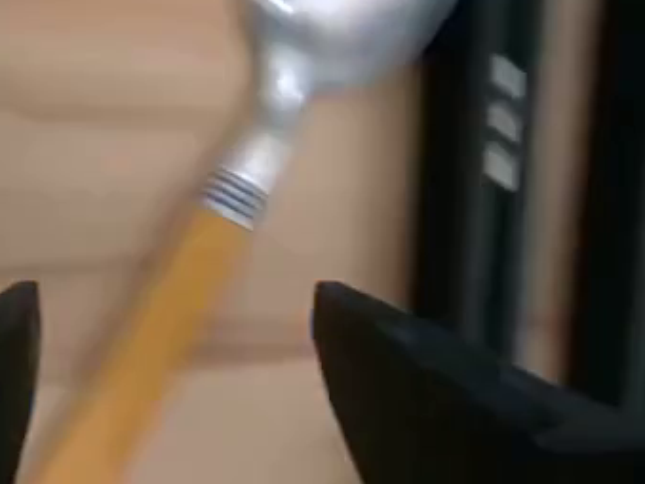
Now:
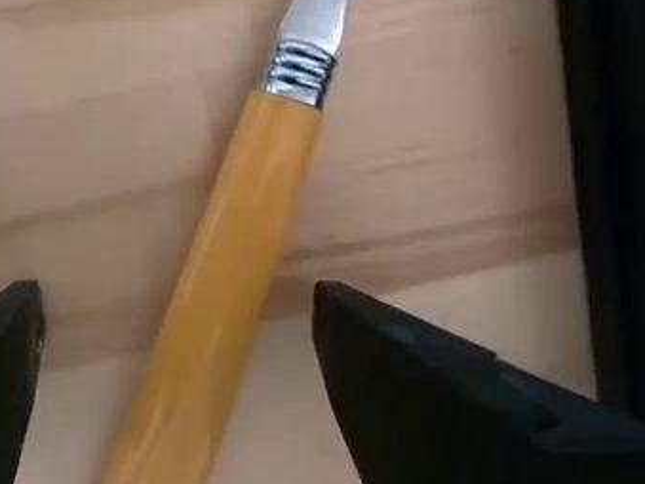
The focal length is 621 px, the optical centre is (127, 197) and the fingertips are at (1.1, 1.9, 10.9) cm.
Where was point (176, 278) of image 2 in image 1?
[113, 331]
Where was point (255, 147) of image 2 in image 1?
[199, 247]
